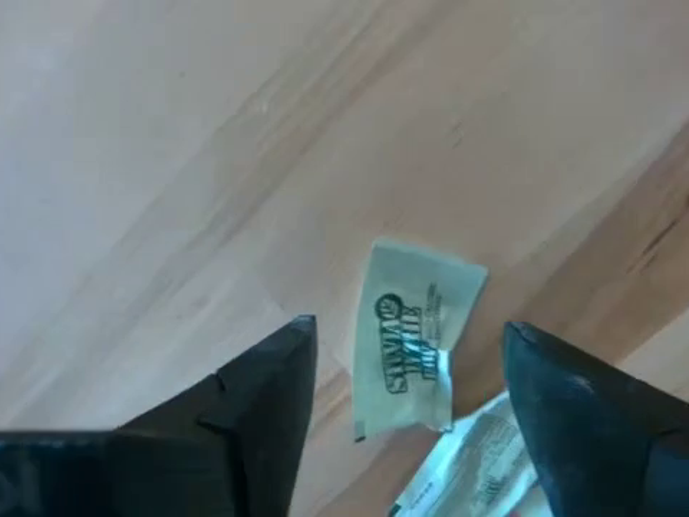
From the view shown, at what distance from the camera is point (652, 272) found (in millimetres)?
129

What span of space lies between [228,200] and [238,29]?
0.155ft

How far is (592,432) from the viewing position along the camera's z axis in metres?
0.069

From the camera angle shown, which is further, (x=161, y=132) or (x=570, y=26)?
(x=161, y=132)

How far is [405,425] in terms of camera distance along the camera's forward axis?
0.146 metres

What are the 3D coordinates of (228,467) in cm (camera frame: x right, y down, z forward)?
(-1.5, 2.7, 6.0)

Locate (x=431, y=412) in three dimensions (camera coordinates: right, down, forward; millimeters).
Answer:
(27, 49, 145)

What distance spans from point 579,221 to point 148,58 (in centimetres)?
13.1

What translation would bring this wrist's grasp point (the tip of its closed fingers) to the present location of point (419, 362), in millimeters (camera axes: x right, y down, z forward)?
(6, 12, 32)

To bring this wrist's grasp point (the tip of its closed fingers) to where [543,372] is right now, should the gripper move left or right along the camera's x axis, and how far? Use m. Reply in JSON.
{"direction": "right", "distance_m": 0.019}

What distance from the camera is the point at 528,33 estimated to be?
0.120 metres

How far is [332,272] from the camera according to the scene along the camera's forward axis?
0.141 metres

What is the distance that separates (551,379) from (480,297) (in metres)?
0.057

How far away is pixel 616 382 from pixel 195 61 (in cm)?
12.9

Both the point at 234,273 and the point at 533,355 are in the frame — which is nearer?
the point at 533,355

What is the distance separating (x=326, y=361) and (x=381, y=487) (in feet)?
0.159

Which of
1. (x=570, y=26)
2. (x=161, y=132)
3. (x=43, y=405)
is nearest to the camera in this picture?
(x=570, y=26)

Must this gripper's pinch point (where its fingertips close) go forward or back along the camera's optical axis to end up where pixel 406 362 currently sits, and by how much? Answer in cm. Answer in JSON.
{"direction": "forward", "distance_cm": 3.3}

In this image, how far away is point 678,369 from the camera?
0.438ft

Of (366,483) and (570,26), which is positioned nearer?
(570,26)

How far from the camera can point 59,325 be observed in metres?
0.157

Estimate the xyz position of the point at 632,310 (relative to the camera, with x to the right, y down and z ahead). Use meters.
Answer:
(0.085, 0.016, 0.132)

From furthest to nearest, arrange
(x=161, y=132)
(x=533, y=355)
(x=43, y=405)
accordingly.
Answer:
1. (x=43, y=405)
2. (x=161, y=132)
3. (x=533, y=355)

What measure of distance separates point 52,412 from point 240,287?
0.083m

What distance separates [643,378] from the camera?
13.6 centimetres

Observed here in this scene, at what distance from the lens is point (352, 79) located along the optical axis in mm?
129

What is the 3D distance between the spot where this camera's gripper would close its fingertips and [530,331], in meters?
0.026
